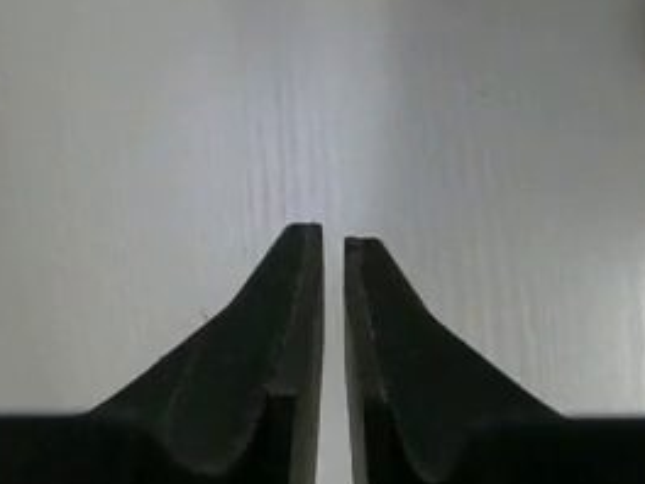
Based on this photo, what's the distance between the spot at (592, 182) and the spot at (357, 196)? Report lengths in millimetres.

63 millimeters

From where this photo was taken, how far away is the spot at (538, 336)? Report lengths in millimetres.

262 millimeters

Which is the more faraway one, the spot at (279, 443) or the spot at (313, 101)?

the spot at (313, 101)

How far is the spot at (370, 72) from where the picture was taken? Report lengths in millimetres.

256 millimeters

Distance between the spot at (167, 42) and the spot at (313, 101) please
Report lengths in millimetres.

47 millimeters

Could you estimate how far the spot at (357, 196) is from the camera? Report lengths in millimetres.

268 millimeters

